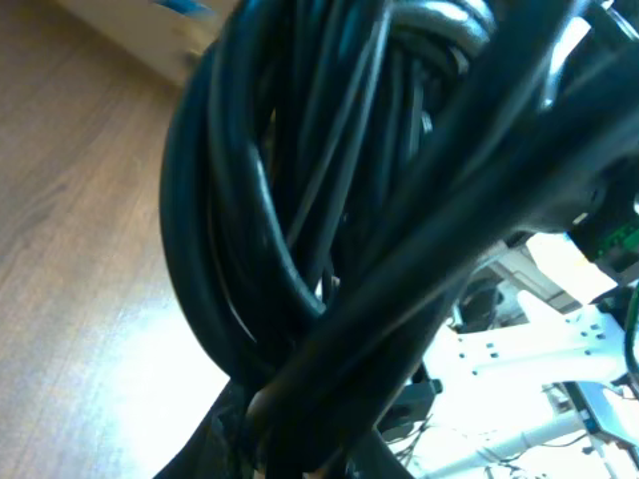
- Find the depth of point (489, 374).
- approx. 0.408 m
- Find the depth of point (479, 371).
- approx. 0.409 m
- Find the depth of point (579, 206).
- approx. 0.234 m
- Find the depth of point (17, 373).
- approx. 0.326 m
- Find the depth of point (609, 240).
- approx. 0.242 m
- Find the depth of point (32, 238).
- approx. 0.401 m
